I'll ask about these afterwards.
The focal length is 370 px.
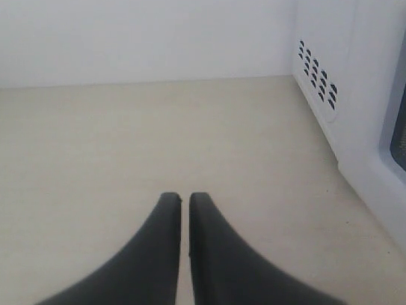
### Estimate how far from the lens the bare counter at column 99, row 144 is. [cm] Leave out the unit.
50.8

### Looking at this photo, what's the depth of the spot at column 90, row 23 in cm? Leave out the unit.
60.2

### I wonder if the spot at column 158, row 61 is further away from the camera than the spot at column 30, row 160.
Yes.

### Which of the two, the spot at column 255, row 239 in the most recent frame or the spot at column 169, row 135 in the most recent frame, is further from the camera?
spot at column 169, row 135 in the most recent frame

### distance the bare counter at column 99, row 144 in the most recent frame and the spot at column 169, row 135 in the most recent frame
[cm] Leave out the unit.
9.9

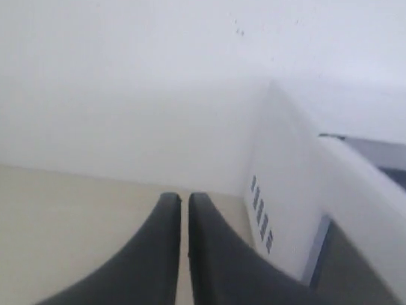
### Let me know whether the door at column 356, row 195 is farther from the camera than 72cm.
No.

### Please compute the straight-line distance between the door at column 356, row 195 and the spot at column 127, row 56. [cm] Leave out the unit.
45.2

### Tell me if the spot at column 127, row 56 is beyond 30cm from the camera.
Yes.

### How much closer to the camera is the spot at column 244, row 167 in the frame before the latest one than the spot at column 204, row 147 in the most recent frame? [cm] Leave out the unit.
25.6

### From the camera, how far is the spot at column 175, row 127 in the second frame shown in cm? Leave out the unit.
69.1

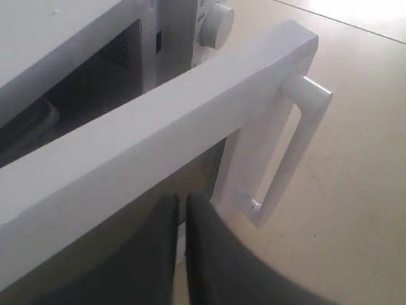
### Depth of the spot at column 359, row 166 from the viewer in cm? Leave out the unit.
52.1

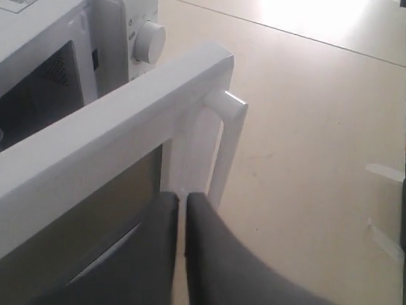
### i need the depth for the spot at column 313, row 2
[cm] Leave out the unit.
87.2

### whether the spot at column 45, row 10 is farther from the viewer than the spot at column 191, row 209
Yes.

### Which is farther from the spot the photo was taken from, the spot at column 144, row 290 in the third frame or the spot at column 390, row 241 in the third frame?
spot at column 390, row 241 in the third frame

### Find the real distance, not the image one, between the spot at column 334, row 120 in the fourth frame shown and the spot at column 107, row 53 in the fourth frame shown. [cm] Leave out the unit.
41.0

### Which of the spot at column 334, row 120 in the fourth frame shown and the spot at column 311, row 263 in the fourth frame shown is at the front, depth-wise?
spot at column 311, row 263 in the fourth frame shown

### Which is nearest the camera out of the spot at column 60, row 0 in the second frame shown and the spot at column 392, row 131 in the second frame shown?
spot at column 392, row 131 in the second frame shown

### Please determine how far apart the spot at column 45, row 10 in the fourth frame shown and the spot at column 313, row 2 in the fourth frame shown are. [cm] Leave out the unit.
73.4

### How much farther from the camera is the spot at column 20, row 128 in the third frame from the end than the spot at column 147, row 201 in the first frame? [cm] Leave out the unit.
28.1

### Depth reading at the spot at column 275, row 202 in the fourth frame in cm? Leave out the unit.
51.2

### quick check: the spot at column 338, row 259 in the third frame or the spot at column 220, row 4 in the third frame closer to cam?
spot at column 220, row 4 in the third frame

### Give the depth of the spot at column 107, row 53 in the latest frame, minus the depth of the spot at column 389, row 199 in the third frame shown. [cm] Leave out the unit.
-11.6

